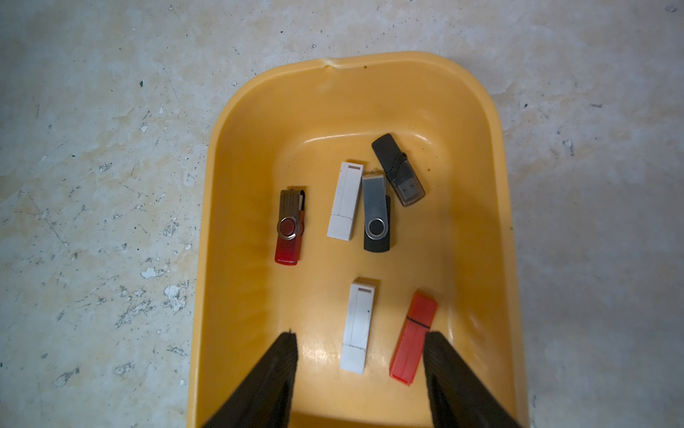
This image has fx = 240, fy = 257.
Tell me the up/down offset of the storage box located at <333, 92> relative to the end effector's line of sight in the wrist image. I need it in centimeters. Digits only. Count up as positive.
8.2
In the direction the gripper is pointing, how far off is the storage box located at <333, 92> (centimeters)? Digits only.
11.1
left or right for the storage box located at <333, 92>
left
